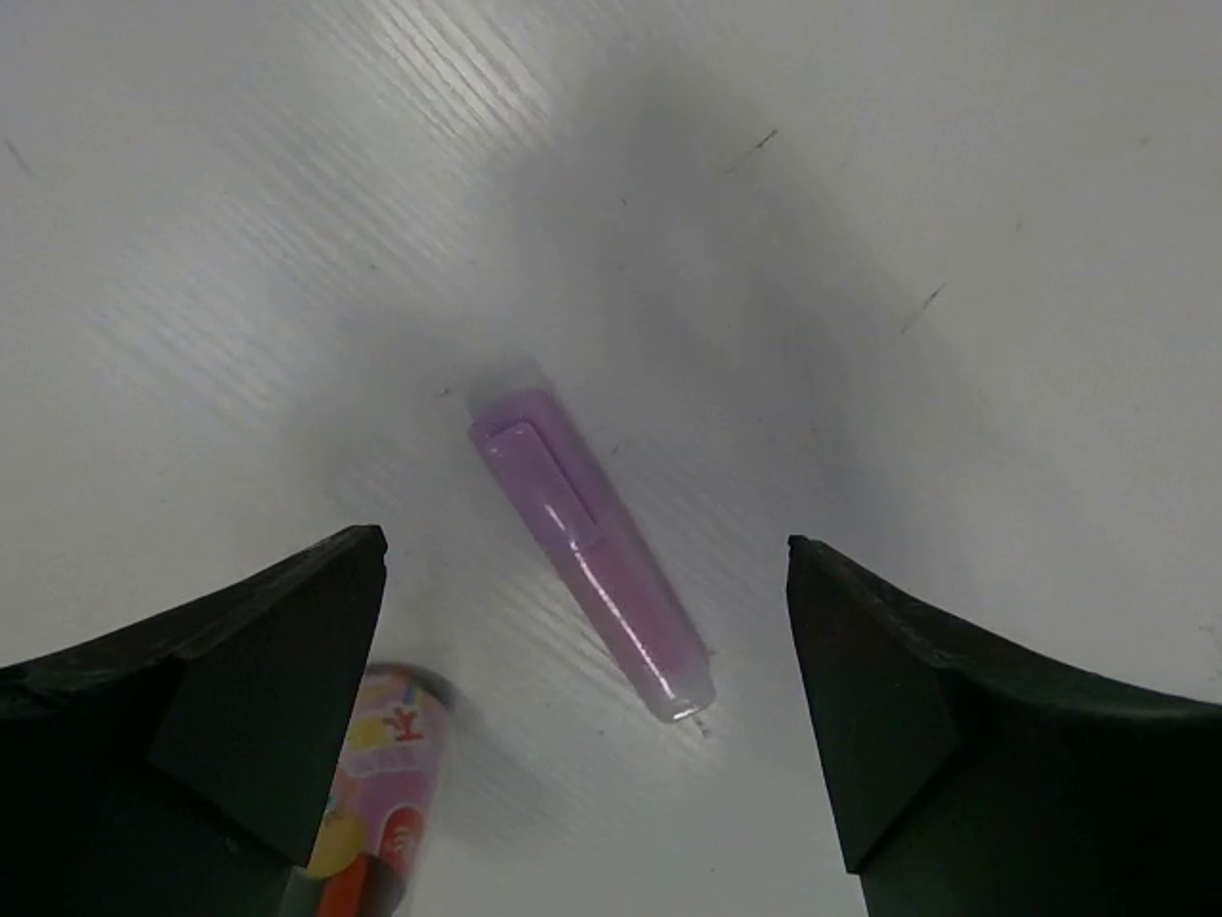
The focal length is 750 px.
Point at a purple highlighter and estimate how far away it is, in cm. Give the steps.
Location: (615, 598)
Edges: (556, 571), (633, 522)
Apparent size = √((633 - 556)² + (571 - 522)²) = 91 px
Physical size ≈ 2.8 cm
Depth = focal length × physical size / apparent size = 750 × 2.8 / 91 = 23.1 cm
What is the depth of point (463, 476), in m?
0.223
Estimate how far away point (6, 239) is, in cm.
19.2
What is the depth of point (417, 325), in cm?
20.6
